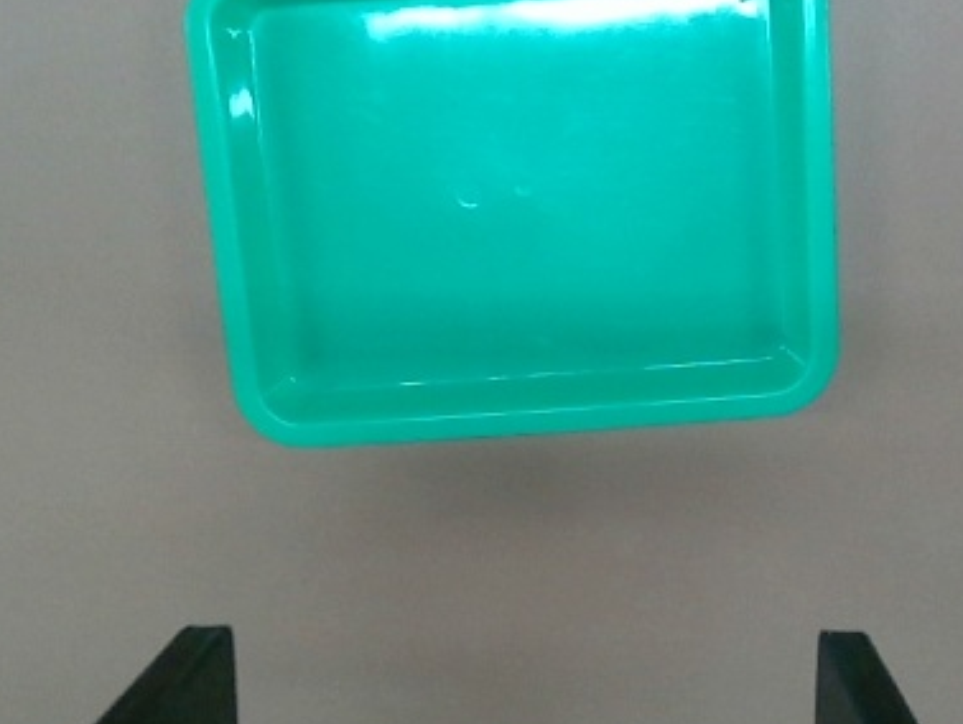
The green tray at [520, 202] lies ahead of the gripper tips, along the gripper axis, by 396 mm.
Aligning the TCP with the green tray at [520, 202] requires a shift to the left.
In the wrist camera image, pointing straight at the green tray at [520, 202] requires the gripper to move up.
